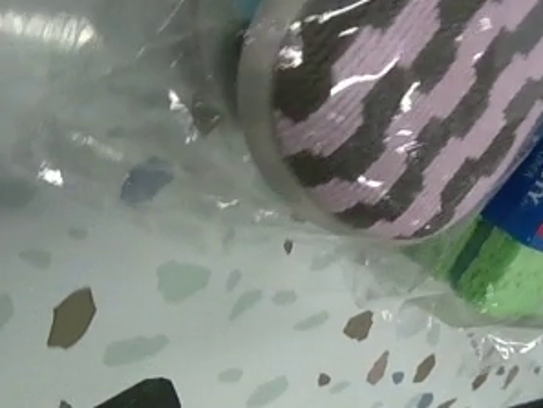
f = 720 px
[request] Depth of the surface at (309, 202) from the viewer?
[reply] 6.3in
[request] Distance of the surface at (172, 147) from the lens?
[reply] 7.7in
[request] How far is the surface at (136, 86) from me, looking through this camera?
[reply] 7.2in
